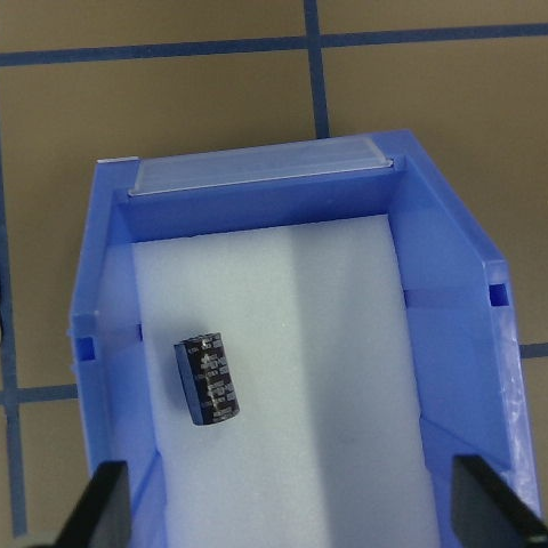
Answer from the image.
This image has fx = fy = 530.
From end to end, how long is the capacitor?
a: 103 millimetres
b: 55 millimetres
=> b: 55 millimetres
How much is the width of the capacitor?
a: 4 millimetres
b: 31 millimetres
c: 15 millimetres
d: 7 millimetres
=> b: 31 millimetres
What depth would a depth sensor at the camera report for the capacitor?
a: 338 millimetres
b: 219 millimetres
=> a: 338 millimetres
